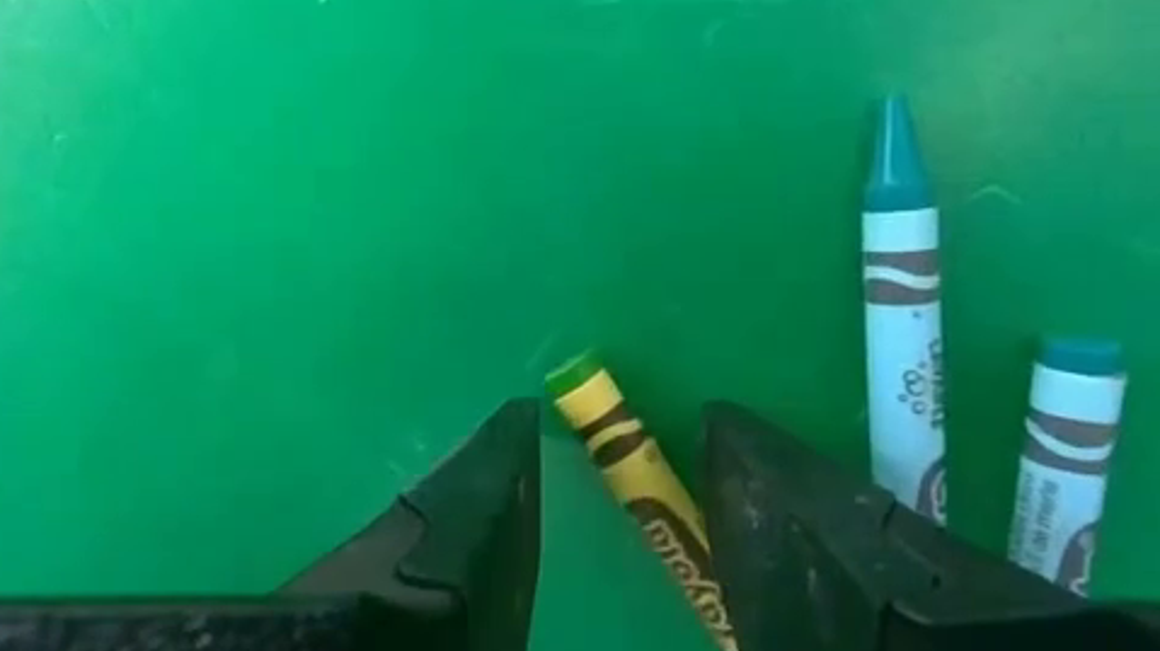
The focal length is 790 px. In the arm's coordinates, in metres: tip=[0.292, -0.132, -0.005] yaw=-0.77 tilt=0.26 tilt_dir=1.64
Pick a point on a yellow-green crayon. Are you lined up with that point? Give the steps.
Yellow-green crayon: at (650, 492)
Spot straight below the gripper: (624, 434)
Offset right in the image ≈ 0.004 m
Offset up in the image ≈ -0.007 m
Image right, in the arm's axes = (cos(yaw), sin(yaw)) = (cos(-0.77), sin(-0.77)) = (0.718, -0.696)
Image up, in the arm's axes = (-sin(yaw), cos(yaw)) = (0.696, 0.718)
Move = offset right × image right + offset up × image up = 0.004 × (0.718, -0.696) + (-0.007) × (0.696, 0.718) = (-0.002, -0.008) m
New position = tip + move = (0.292, -0.132) + (-0.002, -0.008) = (0.290, -0.140) m
Length of the move = √((-0.002)² + (-0.008)²) = 0.008 m
Lined up (within 0.02 m)? 0.008 < 0.02, so yes
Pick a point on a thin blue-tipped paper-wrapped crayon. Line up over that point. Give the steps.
Thin blue-tipped paper-wrapped crayon: at (902, 279)
Spot straight below the gripper: (624, 434)
Offset right in the image ≈ 0.034 m
Offset up in the image ≈ 0.024 m
Image right, in the arm's axes = (cos(yaw), sin(yaw)) = (cos(-0.77), sin(-0.77)) = (0.718, -0.696)
Image up, in the arm's axes = (-sin(yaw), cos(yaw)) = (0.696, 0.718)
Move = offset right × image right + offset up × image up = 0.034 × (0.718, -0.696) + 0.024 × (0.696, 0.718) = (0.041, -0.006) m
New position = tip + move = (0.292, -0.132) + (0.041, -0.006) = (0.333, -0.138) m
Length of the move = √(0.041² + (-0.006)²) = 0.041 m
Lined up before the move (within 0.02 m)? 0.041 ≥ 0.02, so no
